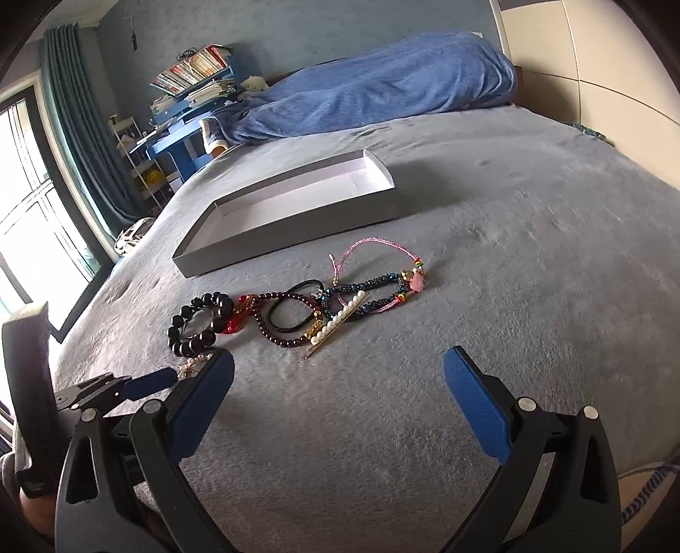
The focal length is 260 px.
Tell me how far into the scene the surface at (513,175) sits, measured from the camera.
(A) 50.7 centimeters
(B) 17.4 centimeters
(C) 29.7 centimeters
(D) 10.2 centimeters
(C)
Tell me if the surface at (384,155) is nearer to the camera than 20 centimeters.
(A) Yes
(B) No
(B)
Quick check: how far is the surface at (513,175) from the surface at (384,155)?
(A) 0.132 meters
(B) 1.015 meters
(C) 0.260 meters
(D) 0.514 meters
(C)
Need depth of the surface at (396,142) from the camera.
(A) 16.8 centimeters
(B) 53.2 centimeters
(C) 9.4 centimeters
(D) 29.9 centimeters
(B)
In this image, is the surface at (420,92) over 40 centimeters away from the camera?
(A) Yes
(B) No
(A)
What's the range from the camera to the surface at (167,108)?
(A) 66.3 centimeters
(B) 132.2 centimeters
(B)
